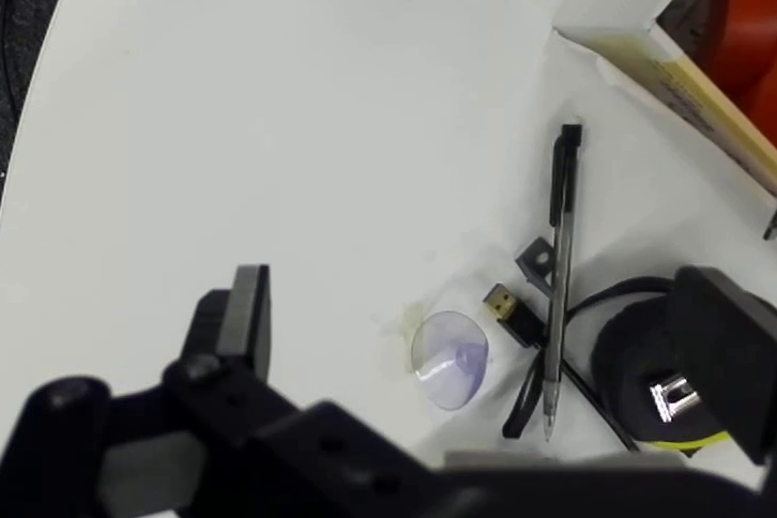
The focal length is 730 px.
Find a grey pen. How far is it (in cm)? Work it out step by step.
Pixel: (568, 141)
Endpoints: (544, 436), (568, 124)
Apparent size = √((568 − 544)² + (436 − 124)²) = 313 px
Actual size ≈ 15.0 cm
Depth = focal length × actual size / apparent size = 730 × 15.0 / 313 = 35.0 cm
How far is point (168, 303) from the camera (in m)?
0.356
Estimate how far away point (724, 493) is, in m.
0.085
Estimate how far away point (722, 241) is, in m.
0.338
